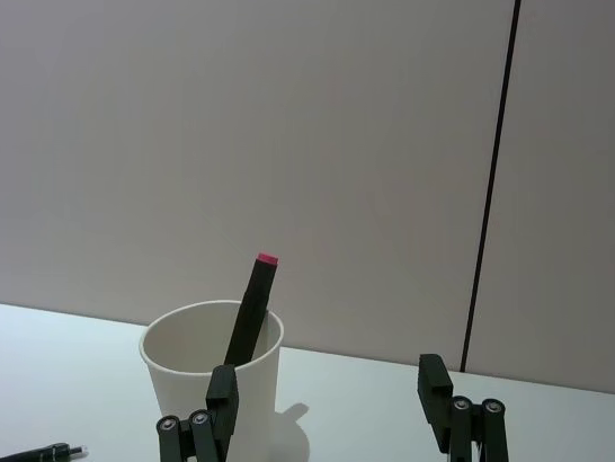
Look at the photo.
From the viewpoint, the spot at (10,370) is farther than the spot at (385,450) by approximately 3.6 inches.
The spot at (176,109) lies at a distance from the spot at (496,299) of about 13.4 inches.
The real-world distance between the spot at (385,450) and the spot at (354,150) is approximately 9.7 inches.
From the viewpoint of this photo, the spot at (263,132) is 15.8 inches away.
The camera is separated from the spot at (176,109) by 16.4 inches.
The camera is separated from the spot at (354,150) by 15.2 inches.
